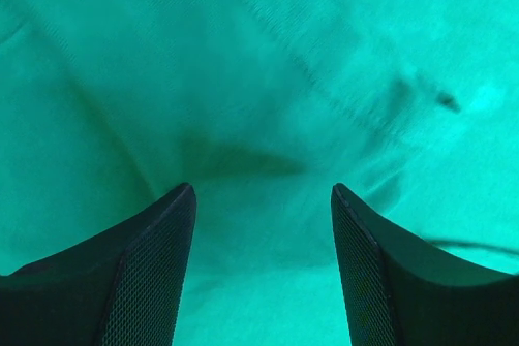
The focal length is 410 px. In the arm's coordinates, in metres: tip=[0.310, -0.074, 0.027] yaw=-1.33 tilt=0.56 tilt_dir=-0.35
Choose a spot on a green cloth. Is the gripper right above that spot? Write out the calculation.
Green cloth: at (252, 45)
Where the gripper would land: (250, 176)
Gap right in the image ≈ 0.001 m
Gap up in the image ≈ 0.052 m
Image right, in the arm's axes = (cos(yaw), sin(yaw)) = (cos(-1.33), sin(-1.33)) = (0.238, -0.971)
Image up, in the arm's axes = (-sin(yaw), cos(yaw)) = (0.971, 0.238)
Move = gap right · image right + gap up · image up = 0.001 · (0.238, -0.971) + 0.052 · (0.971, 0.238) = (0.051, 0.011) m
New position = tip + move = (0.310, -0.074) + (0.051, 0.011) = (0.361, -0.063) m
Length of the move = √(0.051² + 0.011²) = 0.052 m
Lined up (within 0.02 m)? 0.052 ≥ 0.02, so no
